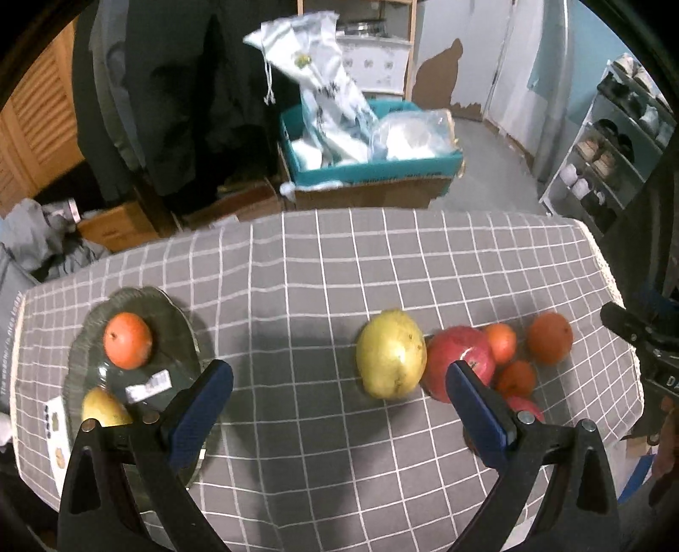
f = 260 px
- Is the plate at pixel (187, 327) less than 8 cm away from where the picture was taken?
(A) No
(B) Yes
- A
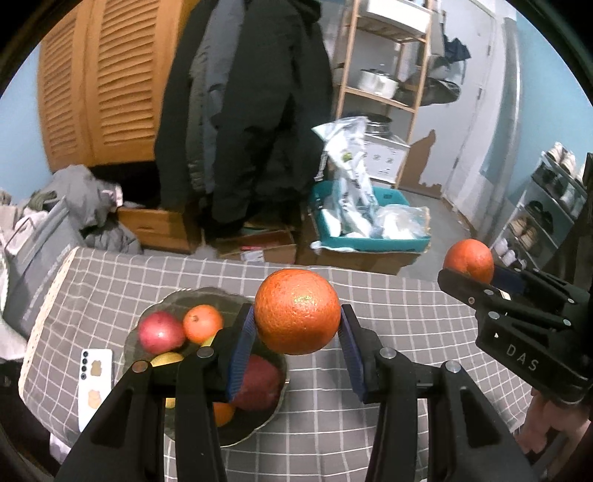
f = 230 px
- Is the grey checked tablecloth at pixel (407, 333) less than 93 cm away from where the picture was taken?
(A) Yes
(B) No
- A
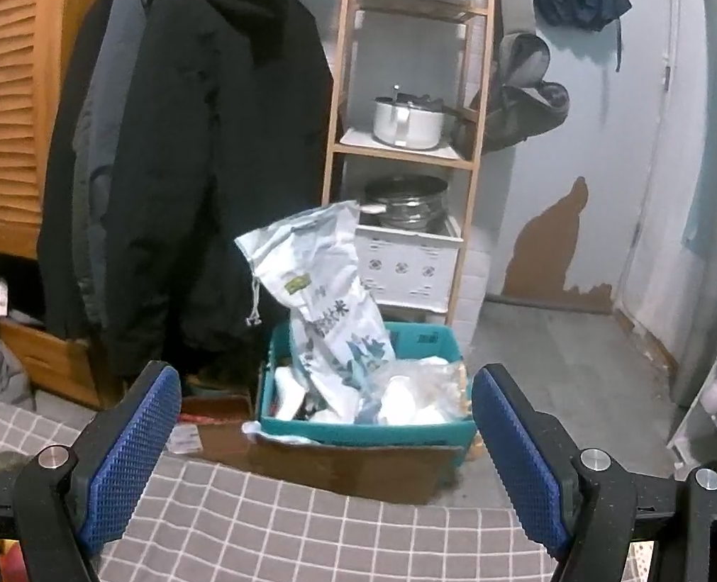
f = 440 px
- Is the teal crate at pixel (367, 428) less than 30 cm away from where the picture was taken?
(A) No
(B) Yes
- A
